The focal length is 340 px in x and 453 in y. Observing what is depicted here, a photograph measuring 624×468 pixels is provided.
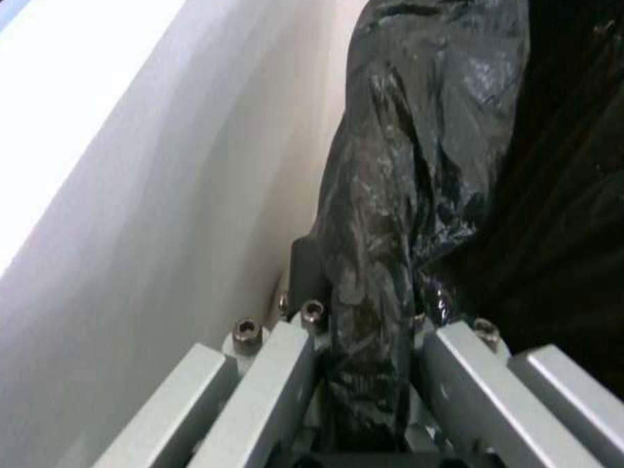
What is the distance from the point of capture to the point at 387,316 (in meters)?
0.092

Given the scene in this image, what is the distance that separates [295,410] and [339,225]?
40mm

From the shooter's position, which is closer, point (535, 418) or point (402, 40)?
point (535, 418)

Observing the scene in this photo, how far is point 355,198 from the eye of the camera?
97 mm

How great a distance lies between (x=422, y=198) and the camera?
0.103 metres

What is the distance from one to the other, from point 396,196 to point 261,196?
9.2 cm

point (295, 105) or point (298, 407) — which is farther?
point (295, 105)

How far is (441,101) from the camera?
0.104 m

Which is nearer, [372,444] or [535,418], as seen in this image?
[535,418]

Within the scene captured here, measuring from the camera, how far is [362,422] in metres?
0.091

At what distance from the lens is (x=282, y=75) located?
0.505 feet

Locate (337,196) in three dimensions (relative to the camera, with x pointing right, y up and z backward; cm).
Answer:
(0.8, 0.8, -10.1)

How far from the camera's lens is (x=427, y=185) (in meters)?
0.103

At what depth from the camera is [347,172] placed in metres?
0.100

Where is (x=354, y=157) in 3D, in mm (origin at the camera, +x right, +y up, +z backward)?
(13, 17, -100)

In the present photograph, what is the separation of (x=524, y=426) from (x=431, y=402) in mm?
29

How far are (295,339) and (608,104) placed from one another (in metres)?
0.178

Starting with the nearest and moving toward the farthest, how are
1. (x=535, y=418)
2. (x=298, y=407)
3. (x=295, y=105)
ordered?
(x=535, y=418)
(x=298, y=407)
(x=295, y=105)

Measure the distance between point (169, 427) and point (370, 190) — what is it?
0.067 metres

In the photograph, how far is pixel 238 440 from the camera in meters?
0.068

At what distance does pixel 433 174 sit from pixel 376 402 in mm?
54

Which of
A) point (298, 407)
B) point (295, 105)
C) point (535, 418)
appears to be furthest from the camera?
point (295, 105)

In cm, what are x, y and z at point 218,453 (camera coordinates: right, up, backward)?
(-1.8, -3.2, -6.6)
